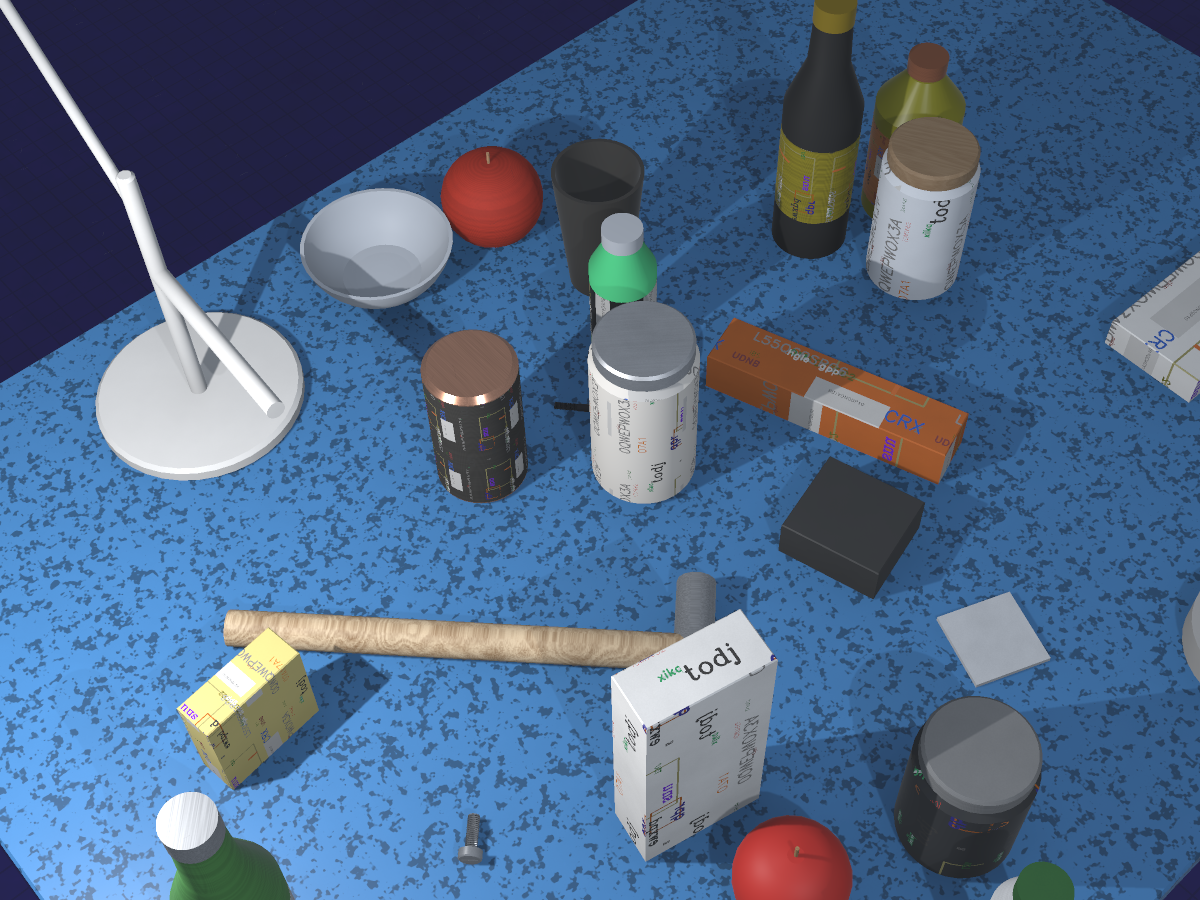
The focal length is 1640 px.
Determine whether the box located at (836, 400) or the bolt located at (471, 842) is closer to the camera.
the bolt
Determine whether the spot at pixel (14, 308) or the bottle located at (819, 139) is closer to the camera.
the bottle located at (819, 139)
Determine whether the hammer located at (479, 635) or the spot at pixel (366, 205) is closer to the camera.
the hammer located at (479, 635)
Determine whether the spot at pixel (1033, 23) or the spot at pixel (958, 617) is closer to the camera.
the spot at pixel (958, 617)
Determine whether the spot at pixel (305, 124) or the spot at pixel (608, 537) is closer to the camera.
the spot at pixel (608, 537)
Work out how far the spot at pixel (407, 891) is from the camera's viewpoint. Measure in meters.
1.008 meters
